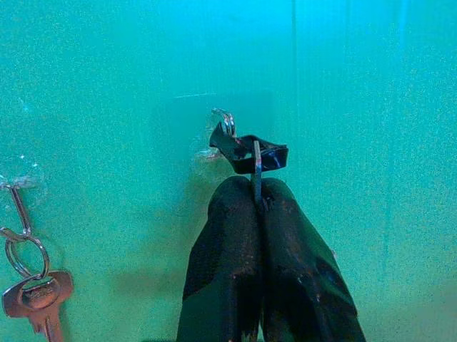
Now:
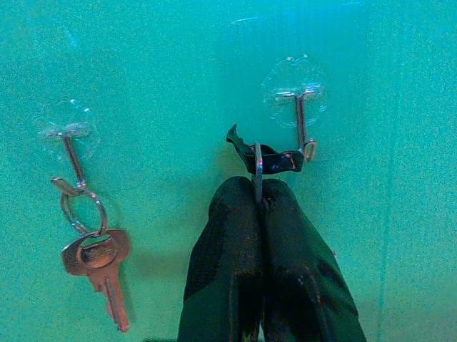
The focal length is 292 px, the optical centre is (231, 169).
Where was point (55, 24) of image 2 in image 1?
[9, 93]
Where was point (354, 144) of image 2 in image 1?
hidden
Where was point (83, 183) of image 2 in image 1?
[28, 230]
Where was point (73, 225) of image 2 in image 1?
[17, 269]
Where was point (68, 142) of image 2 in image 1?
[16, 193]
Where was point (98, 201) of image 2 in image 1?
[41, 247]
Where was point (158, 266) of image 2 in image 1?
[99, 304]
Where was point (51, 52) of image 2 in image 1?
[4, 115]
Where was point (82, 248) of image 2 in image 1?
[24, 290]
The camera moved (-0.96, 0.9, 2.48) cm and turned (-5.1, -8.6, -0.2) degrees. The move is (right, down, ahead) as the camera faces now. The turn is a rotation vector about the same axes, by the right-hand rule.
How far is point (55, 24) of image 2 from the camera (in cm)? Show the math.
Same point in image 1: (9, 93)
Lens distortion: small
Without the rotation = (9, 93) rotated by (5.1, 8.6, 0.2) degrees = (67, 73)
Shift in y = 73 - 24 = 49 px
Pixels from centre = 73 - 169 = -96 px
Depth = (focal length * move down - pixels from centre * move ahead) / shift = (292 * 0.9 - (-96) * 2.48) / 49 = (262.8 - (-238.08)) / 49 = 500.88 / 49 = 10.2 cm
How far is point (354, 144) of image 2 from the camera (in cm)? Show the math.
Same point in image 1: hidden, so can't triangulate
Estimated depth ≈ 11.3 cm
